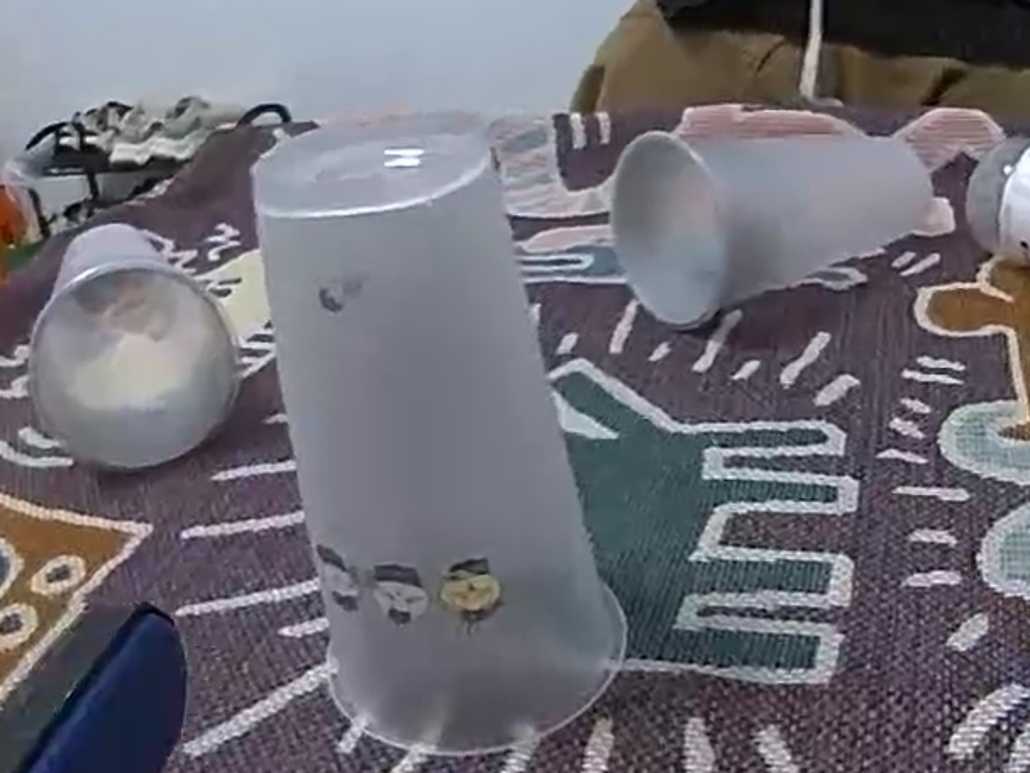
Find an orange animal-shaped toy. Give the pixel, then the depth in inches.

I can't find the orange animal-shaped toy in this picture.

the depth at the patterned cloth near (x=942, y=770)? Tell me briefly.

Depth: 9.2 inches.

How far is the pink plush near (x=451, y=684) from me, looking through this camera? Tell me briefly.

This photo doesn't show any pink plush.

